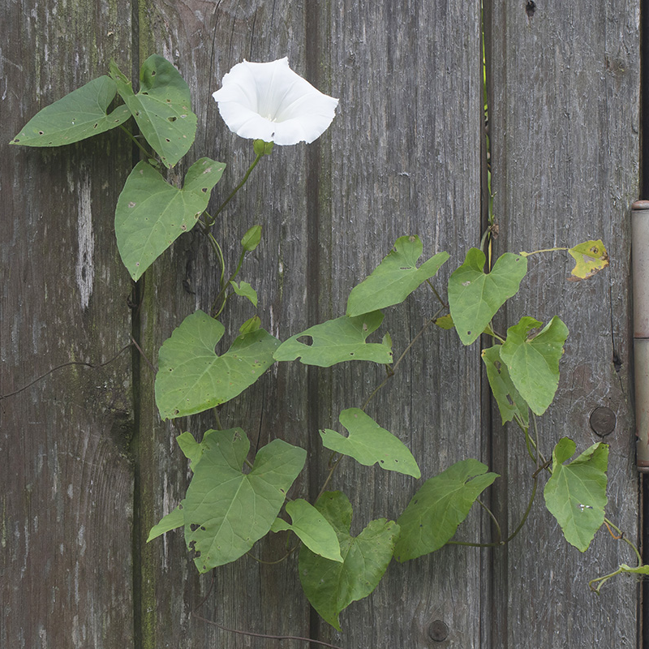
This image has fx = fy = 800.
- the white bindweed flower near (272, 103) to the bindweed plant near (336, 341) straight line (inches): 5.3
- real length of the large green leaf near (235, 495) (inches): 3.0
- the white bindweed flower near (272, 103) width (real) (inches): 2.5
